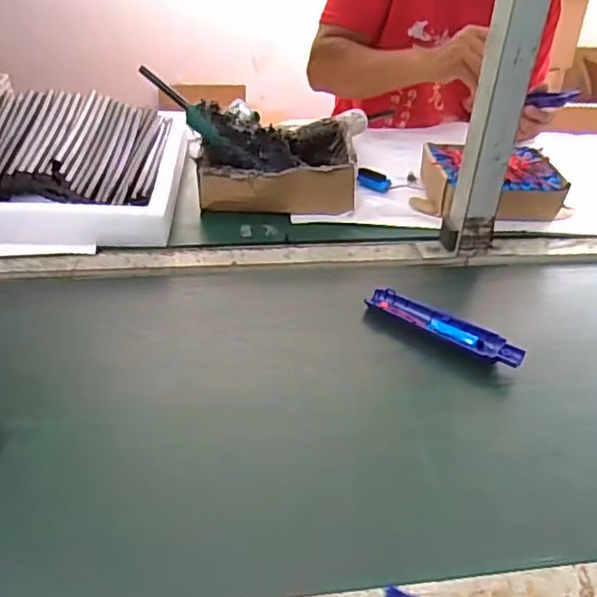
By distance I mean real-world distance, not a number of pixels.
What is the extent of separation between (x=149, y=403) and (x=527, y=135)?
0.81 metres

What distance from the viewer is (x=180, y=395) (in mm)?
551

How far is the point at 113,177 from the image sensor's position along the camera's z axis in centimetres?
83.2

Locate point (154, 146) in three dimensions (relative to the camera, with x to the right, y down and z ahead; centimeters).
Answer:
(-20.3, -21.3, 89.5)

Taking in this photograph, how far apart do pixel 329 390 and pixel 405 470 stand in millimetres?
98

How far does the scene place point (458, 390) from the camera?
2.035 ft

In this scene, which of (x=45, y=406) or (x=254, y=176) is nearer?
(x=45, y=406)

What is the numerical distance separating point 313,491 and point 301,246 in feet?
1.12

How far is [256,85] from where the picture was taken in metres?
2.35

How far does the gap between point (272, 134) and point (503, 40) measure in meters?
0.32

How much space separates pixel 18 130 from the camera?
88.5 centimetres

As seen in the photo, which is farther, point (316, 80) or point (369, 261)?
point (316, 80)

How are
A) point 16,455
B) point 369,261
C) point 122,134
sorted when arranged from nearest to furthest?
point 16,455 < point 369,261 < point 122,134

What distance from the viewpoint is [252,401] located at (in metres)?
0.56

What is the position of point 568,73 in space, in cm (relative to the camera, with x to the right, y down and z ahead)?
(98.6, -82.3, 232.9)

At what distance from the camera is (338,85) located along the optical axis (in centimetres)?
117.2

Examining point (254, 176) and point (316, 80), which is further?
point (316, 80)

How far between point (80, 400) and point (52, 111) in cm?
57.2

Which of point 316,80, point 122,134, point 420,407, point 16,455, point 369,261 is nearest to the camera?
point 16,455

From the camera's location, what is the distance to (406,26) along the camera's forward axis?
3.841 feet

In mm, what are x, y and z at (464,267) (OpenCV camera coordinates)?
(209, -38, 799)

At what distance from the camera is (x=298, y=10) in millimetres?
2431

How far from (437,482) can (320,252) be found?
0.33m
